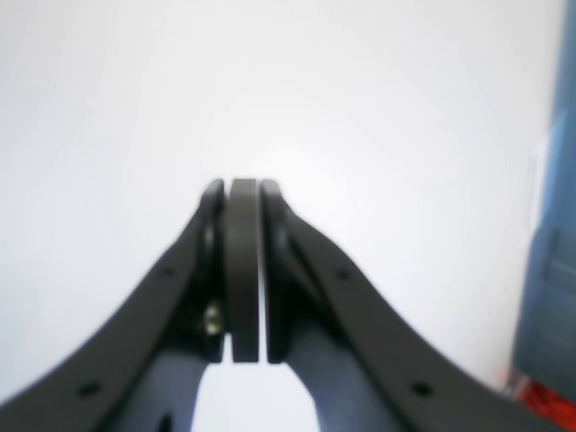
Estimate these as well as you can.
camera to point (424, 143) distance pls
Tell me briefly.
The range from the camera to point (424, 143) is 41.4 centimetres.
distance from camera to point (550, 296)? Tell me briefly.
Point (550, 296) lies at roughly 98.8 centimetres from the camera.
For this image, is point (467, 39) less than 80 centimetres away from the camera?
yes
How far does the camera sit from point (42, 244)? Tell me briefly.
The range from the camera to point (42, 244) is 18.9 centimetres.
